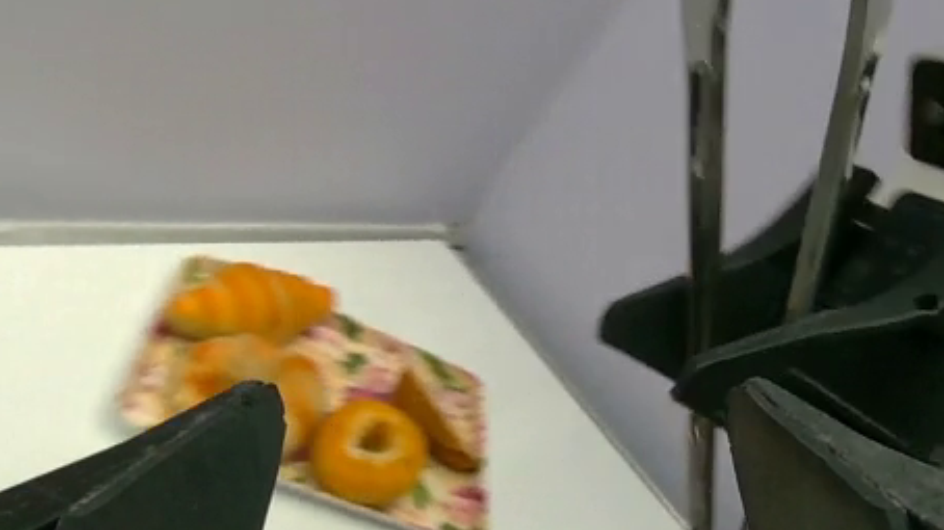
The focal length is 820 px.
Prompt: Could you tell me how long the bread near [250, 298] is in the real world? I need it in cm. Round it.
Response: 14 centimetres

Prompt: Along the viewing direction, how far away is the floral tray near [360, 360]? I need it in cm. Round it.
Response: 74 centimetres

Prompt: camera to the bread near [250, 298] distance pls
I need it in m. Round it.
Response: 0.64 metres

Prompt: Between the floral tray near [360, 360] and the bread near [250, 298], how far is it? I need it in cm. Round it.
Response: 13 centimetres

